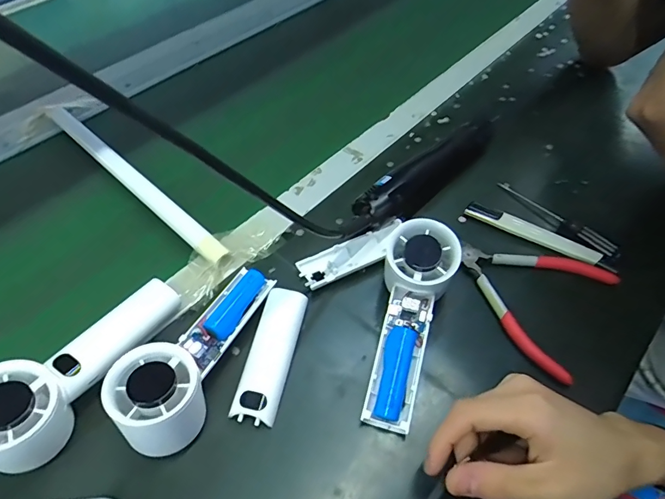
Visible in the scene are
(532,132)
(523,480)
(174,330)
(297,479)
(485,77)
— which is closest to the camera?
(523,480)

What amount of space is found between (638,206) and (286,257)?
1.149 ft

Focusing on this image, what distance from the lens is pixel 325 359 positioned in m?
0.344

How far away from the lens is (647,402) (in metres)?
0.523

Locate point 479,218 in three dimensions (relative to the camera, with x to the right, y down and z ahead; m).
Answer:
(0.143, -0.030, 0.419)

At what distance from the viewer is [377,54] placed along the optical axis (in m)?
1.462

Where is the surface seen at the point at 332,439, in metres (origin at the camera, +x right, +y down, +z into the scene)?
(0.000, 0.137, 0.311)

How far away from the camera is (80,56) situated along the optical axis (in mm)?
1583

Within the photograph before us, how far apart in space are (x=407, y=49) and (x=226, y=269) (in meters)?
1.218

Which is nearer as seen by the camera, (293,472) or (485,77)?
(293,472)

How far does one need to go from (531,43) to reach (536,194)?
29.1 cm

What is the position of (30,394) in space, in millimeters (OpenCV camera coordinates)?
(-196, 94, 278)

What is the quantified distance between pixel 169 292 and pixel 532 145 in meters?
0.413

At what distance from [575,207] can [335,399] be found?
31.1 cm

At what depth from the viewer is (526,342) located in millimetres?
339

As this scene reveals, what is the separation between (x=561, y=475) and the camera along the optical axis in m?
0.242

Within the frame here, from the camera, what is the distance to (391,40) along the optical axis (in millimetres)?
1356

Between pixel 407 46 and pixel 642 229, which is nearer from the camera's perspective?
pixel 642 229

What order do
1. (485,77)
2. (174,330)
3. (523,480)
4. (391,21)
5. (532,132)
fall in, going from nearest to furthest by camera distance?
(523,480) → (174,330) → (532,132) → (485,77) → (391,21)

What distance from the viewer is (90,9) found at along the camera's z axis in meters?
1.525

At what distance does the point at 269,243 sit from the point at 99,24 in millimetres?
1684

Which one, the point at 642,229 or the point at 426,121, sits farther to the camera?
the point at 426,121

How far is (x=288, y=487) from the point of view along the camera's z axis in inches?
11.74
